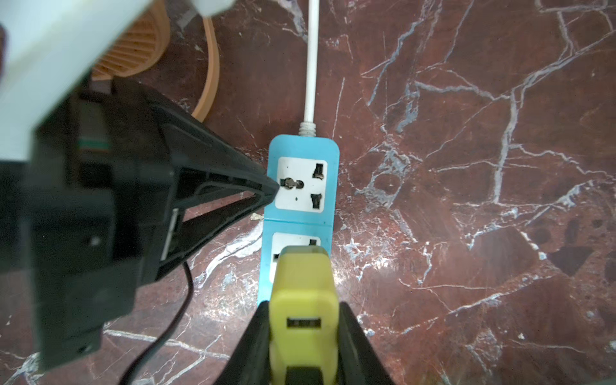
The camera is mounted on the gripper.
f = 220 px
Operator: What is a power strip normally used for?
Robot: It lets several electrical devices be plugged in and powered from one wall outlet.
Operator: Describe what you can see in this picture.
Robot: A light blue and white power strip with a white cord lies on a reddish-brown, marble-patterned surface with pale veins. Black gripper parts reach in from the left and the bottom, and a yellow-green object is in front of the lower part of the strip. Part of an orange-tan round object shows in the upper left corner.
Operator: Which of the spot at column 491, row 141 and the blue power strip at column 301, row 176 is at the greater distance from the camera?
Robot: The spot at column 491, row 141
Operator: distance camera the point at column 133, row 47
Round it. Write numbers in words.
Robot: Six inches
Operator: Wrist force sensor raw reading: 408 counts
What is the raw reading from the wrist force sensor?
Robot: 408 counts
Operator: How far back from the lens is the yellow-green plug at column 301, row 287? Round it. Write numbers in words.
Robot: Three inches
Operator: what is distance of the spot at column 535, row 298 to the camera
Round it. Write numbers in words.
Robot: Seven inches
